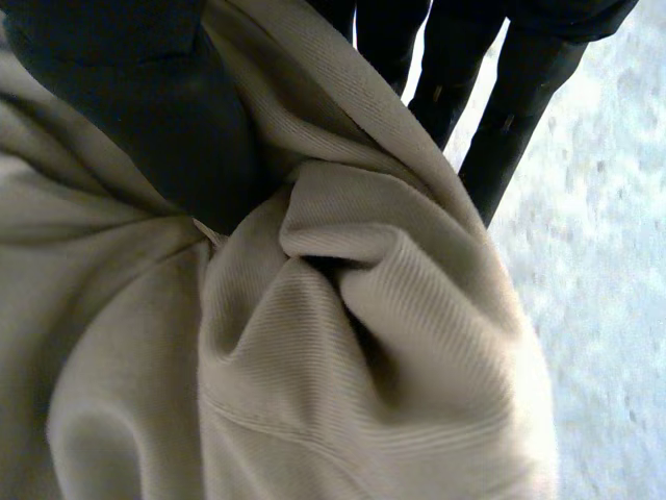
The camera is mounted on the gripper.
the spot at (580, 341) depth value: 0.55 metres
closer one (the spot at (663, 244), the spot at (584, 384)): the spot at (584, 384)
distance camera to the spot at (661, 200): 0.64 metres
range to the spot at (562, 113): 0.64 metres
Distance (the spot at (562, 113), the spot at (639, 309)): 0.31 metres
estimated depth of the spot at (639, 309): 0.58 metres
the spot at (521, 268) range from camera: 0.55 metres
